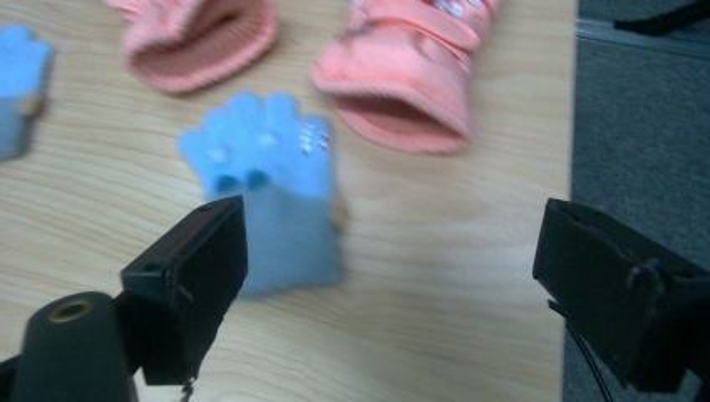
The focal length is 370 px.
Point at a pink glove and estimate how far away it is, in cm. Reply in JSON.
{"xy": [392, 71], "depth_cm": 17.8}
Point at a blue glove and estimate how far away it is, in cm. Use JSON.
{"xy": [257, 153], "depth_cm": 20.9}
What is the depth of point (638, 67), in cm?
100.2
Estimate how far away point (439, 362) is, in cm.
16.6
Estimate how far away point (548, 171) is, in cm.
20.3
